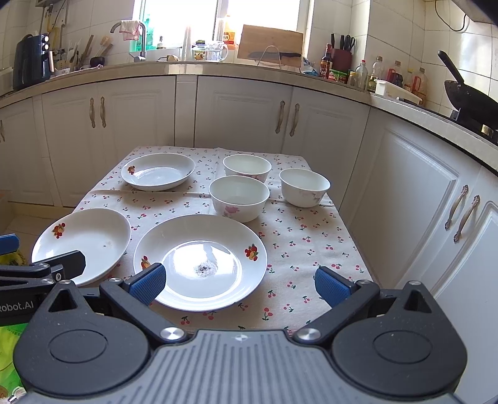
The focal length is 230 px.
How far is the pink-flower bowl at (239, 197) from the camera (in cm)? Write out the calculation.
True size ≈ 10.8 cm
Edges: (208, 186), (264, 206)
Apparent size = √((264 − 208)² + (206 − 186)²) = 59 px
Depth = focal length × true size / apparent size = 230 × 10.8 / 59 = 42.1 cm
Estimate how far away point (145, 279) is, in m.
0.103
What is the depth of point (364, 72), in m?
0.918
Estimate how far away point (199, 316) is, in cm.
25.5
